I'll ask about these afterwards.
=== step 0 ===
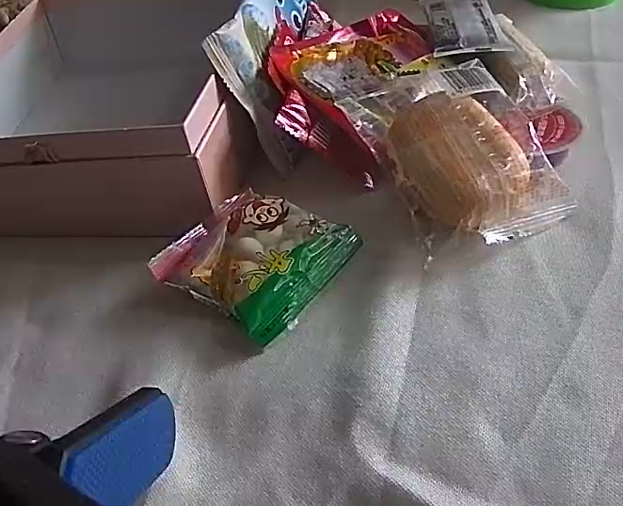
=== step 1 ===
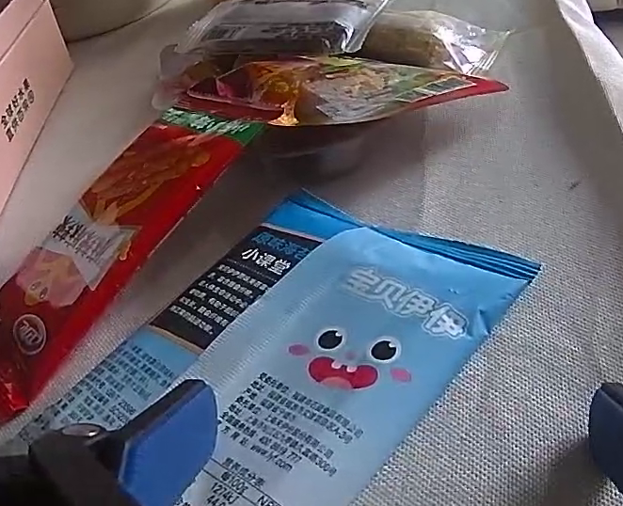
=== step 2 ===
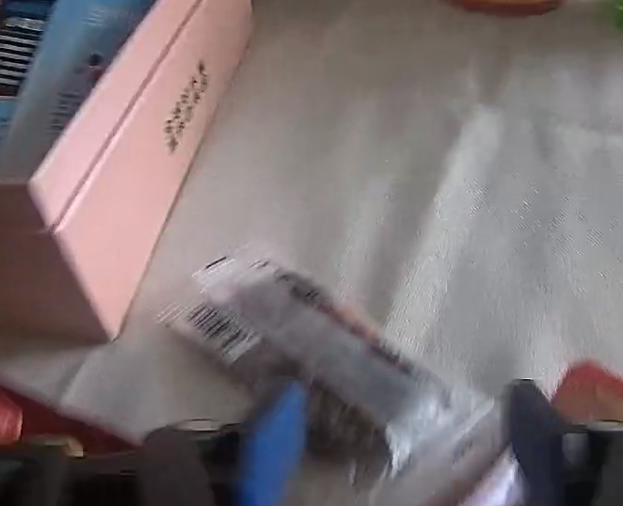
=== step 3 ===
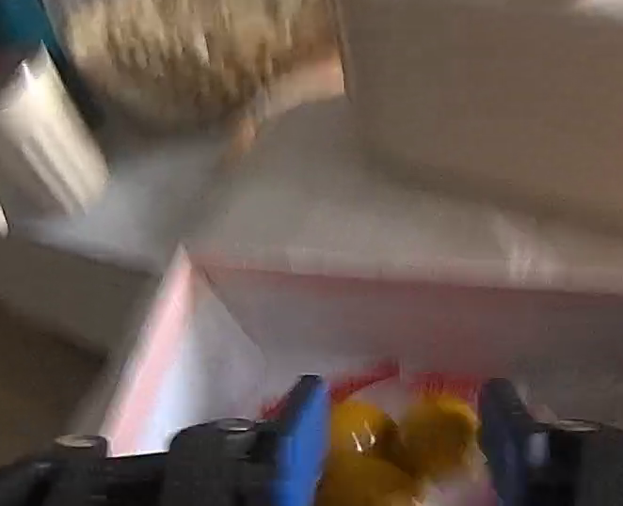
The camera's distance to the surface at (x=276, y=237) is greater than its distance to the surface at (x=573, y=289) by 0.134 m.
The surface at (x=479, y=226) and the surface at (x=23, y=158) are 0.410 m apart.
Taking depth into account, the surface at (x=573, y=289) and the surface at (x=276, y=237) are 0.159 m apart.
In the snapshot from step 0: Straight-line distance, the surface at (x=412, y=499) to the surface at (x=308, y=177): 0.200 m.
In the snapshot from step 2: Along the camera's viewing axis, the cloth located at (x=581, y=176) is 0.251 m out.
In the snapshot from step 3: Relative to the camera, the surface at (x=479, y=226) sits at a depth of 0.281 m.
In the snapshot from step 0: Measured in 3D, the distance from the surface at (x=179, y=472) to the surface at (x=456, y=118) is 0.203 m.
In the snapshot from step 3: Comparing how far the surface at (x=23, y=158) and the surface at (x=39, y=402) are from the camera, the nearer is the surface at (x=23, y=158).
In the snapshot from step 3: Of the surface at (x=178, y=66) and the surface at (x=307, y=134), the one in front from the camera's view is the surface at (x=307, y=134).
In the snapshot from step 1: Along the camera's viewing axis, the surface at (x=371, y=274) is 0.196 m out.
